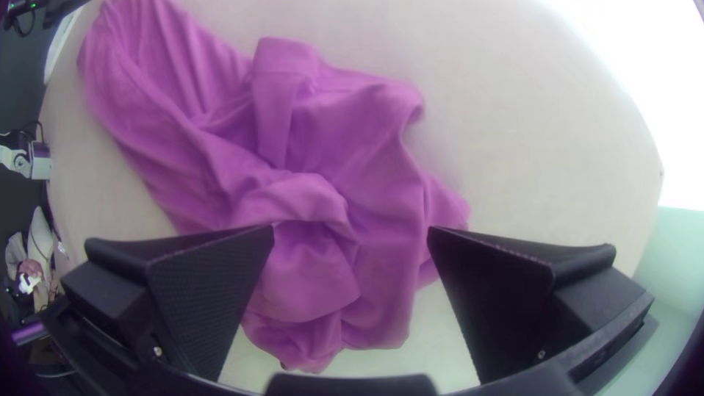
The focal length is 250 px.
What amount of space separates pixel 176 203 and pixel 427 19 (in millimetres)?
250

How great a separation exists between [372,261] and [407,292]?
28mm

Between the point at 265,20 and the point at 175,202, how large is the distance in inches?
6.69

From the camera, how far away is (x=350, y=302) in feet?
0.446

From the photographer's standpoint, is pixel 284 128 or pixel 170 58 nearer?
pixel 284 128

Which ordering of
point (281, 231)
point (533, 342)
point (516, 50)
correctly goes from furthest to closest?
point (516, 50) → point (281, 231) → point (533, 342)

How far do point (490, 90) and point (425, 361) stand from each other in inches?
9.25

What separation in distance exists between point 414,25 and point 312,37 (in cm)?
8.1

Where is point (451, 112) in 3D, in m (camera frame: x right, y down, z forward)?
(0.072, -0.060, 0.163)

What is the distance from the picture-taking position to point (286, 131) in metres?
0.123

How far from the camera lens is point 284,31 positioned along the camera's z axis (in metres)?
0.166

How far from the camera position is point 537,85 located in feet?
0.502

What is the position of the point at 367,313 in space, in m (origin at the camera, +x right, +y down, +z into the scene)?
(0.009, 0.070, 0.141)

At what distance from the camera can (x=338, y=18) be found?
16.1cm

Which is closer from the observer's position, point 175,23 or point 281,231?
point 281,231

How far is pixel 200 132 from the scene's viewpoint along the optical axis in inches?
5.09

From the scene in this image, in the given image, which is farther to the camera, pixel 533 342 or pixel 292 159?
pixel 292 159

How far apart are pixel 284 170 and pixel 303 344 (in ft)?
0.358

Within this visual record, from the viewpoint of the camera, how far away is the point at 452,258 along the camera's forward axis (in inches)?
3.42

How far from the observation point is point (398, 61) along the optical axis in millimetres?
162

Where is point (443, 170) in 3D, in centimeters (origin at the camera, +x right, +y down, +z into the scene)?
(6.4, -1.9, 16.8)

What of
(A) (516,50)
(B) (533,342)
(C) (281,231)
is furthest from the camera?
(A) (516,50)

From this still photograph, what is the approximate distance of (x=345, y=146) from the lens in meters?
0.123
